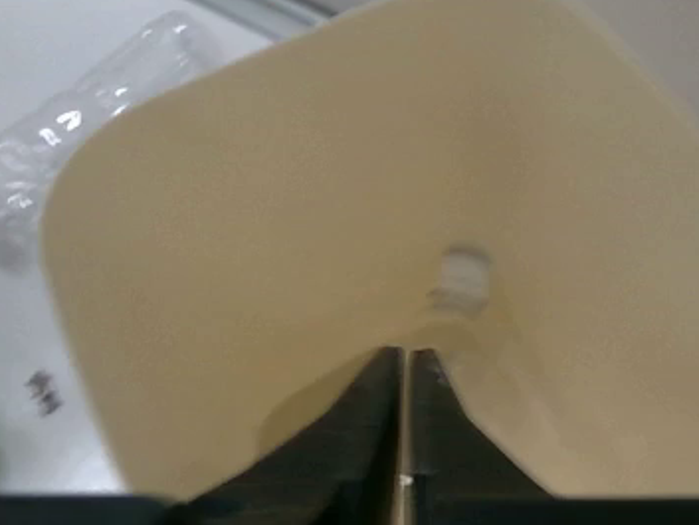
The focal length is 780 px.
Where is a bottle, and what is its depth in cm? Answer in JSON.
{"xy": [460, 278], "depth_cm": 42.1}
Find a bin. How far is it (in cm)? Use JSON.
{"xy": [220, 252], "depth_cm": 31.0}
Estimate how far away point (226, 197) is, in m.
0.29
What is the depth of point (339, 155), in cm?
30.7
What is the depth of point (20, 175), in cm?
50.8
